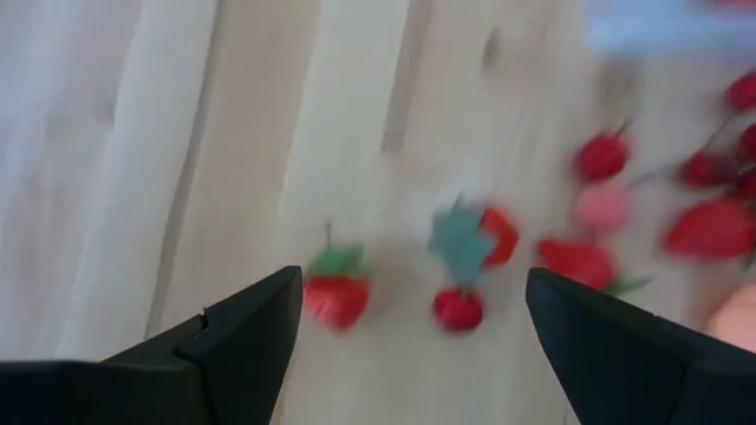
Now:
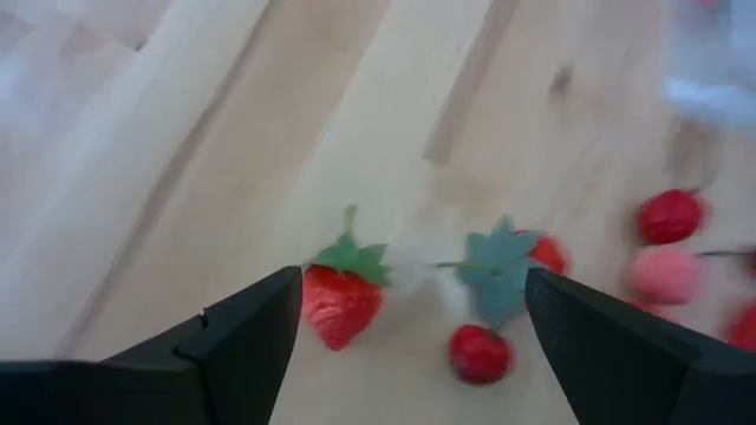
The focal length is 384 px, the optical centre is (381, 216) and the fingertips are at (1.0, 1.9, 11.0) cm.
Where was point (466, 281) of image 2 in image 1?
[438, 248]
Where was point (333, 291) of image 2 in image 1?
[329, 293]
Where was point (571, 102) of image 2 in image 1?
[502, 66]
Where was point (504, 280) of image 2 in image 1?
[468, 245]
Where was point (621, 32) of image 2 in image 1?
out of view
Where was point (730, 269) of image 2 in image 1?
[660, 188]
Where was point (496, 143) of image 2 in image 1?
[441, 123]
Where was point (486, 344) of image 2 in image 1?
[462, 303]
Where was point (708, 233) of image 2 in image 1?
[637, 161]
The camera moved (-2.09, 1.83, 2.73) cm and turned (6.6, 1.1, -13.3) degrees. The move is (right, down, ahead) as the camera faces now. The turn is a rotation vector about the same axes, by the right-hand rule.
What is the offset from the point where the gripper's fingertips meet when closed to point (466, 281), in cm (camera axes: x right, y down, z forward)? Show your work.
Same point in image 1: (438, 248)
Lens distortion: small
Corrected for the turn = (438, 248) rotated by (-6.6, -1.1, 13.3) degrees = (417, 304)
Disparity in x = 417 − 466 = -49 px
Pixels from centre = 417 − 381 = 36 px
Depth = (focal length × move right − pixels from centre × move ahead) ÷ disparity = (384 × (-2.09) − 36 × 2.73) ÷ (-49) = (-802.56 − 98.28) ÷ (-49) = -900.84 ÷ (-49) = 18.4 cm
Right of the camera = (x − centre x) × depth ÷ focal length = (466 − 381) × 18.4 ÷ 384 = 4.1 cm
Down from the camera = (y − centre y) × depth ÷ focal length = (281 − 216) × 18.4 ÷ 384 = 3.1 cm
Offset = (right, down, depth) − fingertips = (4.1, 3.1, 18.4) − (1.0, 1.9, 11.0) = (3.1, 1.2, 7.4) cm
Would the fingertips close on that exact spot? no
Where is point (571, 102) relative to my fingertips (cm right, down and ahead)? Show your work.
Same point in image 1: (502, 66)
Lens distortion: small
Corrected for the turn = (502, 66) rotated by (-6.6, -1.1, 13.3) degrees = (515, 145)
Disparity in x = 515 − 571 = -56 px
Pixels from centre = 515 − 381 = 134 px
Depth = (focal length × move right − pixels from centre × move ahead) ÷ disparity = (384 × (-2.09) − 134 × 2.73) ÷ (-56) = (-802.56 − 365.82) ÷ (-56) = -1168.38 ÷ (-56) = 20.9 cm
Right of the camera = (x − centre x) × depth ÷ focal length = (571 − 381) × 20.9 ÷ 384 = 10.3 cm
Down from the camera = (y − centre y) × depth ÷ focal length = (102 − 216) × 20.9 ÷ 384 = -6.2 cm
Offset = (right, down, depth) − fingertips = (10.3, -6.2, 20.9) − (1.0, 1.9, 11.0) = (9.3, -8.1, 9.9) cm
Would the fingertips close on that exact spot? no
